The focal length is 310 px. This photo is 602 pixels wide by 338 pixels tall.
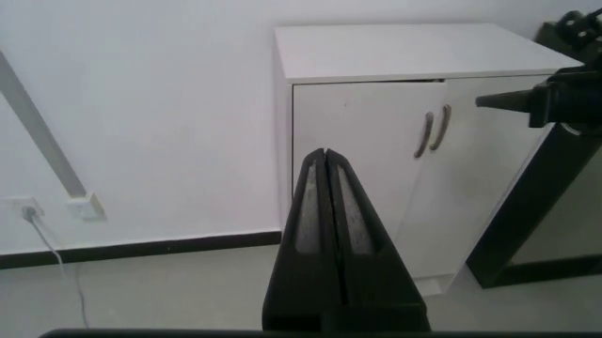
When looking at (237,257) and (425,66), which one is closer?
(425,66)

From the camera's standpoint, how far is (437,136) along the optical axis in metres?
0.561

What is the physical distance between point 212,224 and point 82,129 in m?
0.474

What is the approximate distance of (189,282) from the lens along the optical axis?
1.036 meters

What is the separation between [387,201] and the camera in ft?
2.121

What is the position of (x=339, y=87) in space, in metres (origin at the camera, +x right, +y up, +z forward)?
(0.059, 0.129, 0.460)

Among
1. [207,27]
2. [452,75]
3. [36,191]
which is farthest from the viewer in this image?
[36,191]

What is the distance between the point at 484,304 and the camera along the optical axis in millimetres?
1019

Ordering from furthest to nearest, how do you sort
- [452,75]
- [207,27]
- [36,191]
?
[36,191], [207,27], [452,75]

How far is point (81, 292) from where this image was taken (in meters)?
1.008

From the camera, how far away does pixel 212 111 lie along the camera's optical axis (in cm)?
78.2

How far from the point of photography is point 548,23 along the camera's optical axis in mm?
739

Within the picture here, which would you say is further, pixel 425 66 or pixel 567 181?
pixel 567 181

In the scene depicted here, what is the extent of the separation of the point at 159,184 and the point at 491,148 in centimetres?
85.7

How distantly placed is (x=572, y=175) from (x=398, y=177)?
0.452 meters

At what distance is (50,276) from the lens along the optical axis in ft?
3.411

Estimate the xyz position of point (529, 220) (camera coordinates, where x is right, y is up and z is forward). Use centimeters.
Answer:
(62.4, -12.6, 82.9)

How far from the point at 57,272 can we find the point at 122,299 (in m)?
0.270

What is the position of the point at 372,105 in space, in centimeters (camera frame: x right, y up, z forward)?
(11.6, 10.9, 48.9)

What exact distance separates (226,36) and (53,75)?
1.302ft

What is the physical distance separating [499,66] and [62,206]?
115.7cm

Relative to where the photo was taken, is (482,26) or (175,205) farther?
(175,205)

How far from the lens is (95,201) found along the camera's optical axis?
909 mm
